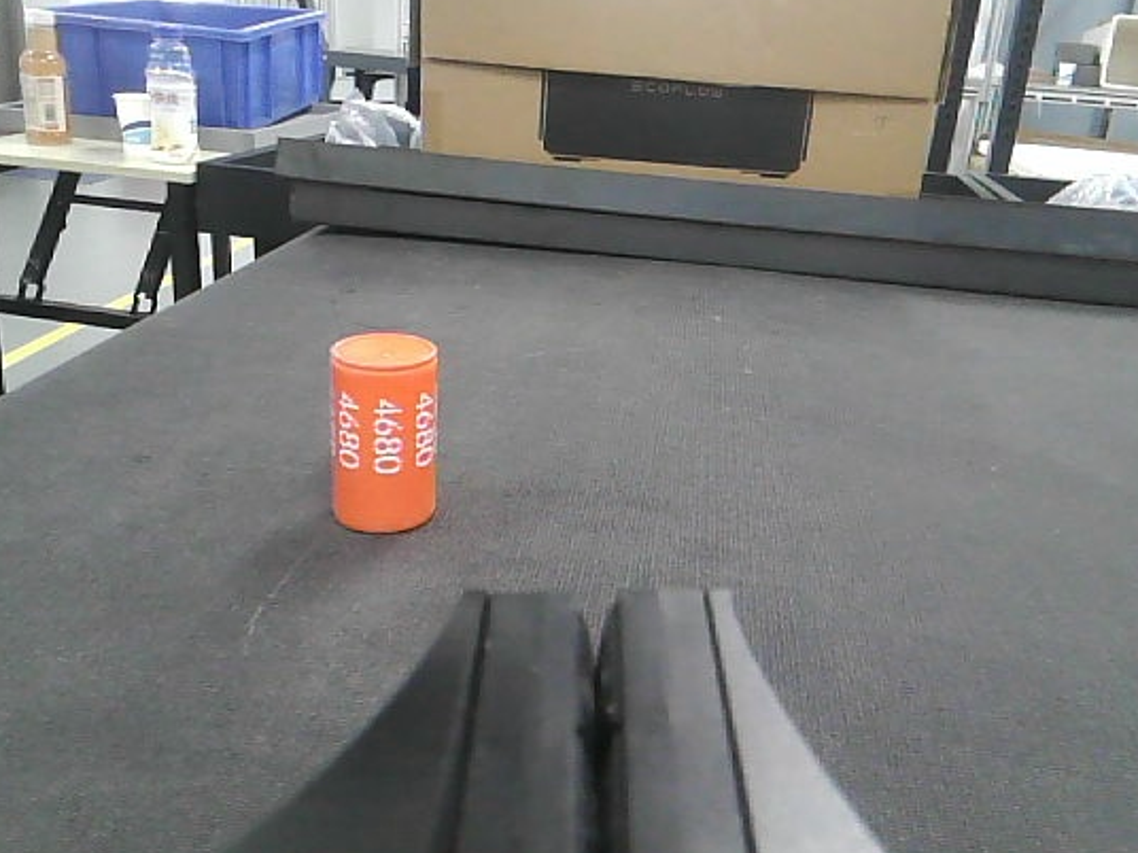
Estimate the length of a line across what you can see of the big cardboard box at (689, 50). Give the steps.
Actual span ≈ 46.5 cm
Endpoints: (421, 30), (941, 69)
Apparent span = √((941 - 421)² + (69 - 30)²) = 521 px
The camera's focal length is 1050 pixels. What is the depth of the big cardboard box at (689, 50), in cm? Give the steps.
Depth = focal length · actual span / apparent span = 1050 · 46.5 / 521 = 93.7 cm
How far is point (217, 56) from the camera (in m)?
1.605
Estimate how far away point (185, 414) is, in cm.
58.0
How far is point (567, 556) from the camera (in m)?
0.458
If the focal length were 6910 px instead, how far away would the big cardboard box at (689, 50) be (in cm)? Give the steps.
Depth = focal length · actual span / apparent span = 6910 · 46.5 / 521 = 616.7 cm
